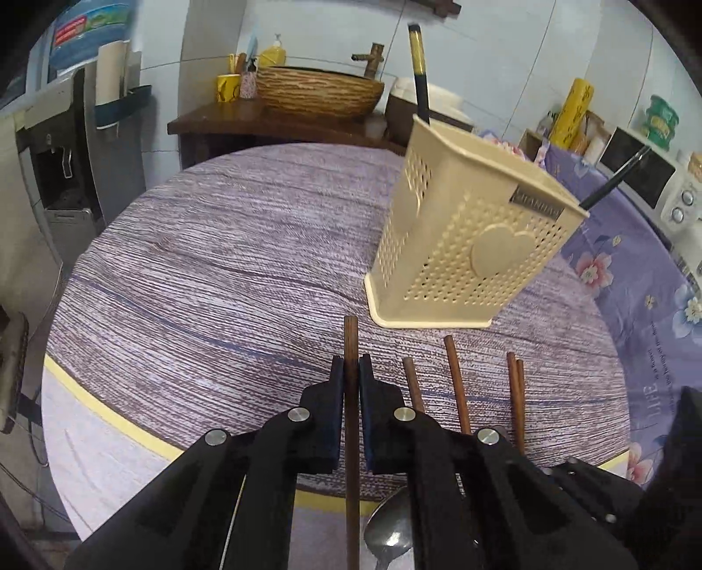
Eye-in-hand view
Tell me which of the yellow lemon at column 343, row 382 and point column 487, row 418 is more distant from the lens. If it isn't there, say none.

none

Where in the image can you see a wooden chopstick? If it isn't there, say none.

column 351, row 421

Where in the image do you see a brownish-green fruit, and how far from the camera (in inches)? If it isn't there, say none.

none

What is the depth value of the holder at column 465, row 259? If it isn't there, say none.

approx. 6.7 in

